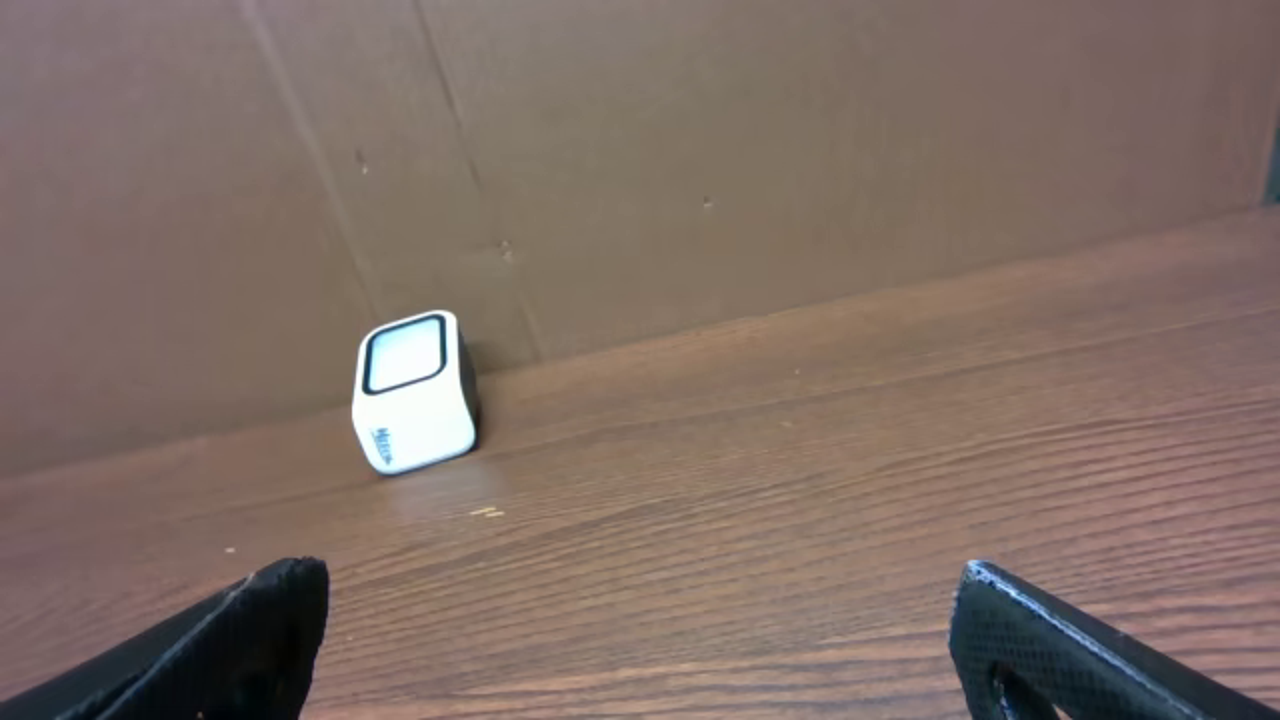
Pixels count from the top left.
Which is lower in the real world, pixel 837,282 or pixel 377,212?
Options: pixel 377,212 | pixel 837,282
pixel 837,282
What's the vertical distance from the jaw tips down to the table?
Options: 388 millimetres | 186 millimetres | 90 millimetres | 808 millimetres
186 millimetres
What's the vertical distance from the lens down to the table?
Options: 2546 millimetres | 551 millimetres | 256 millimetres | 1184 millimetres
256 millimetres
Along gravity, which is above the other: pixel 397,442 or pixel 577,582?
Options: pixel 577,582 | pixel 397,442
pixel 397,442
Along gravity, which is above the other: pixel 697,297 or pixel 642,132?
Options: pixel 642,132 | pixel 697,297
pixel 642,132
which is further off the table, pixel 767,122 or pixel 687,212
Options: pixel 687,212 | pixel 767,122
pixel 767,122
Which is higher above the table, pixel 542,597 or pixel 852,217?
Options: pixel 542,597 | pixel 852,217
pixel 852,217
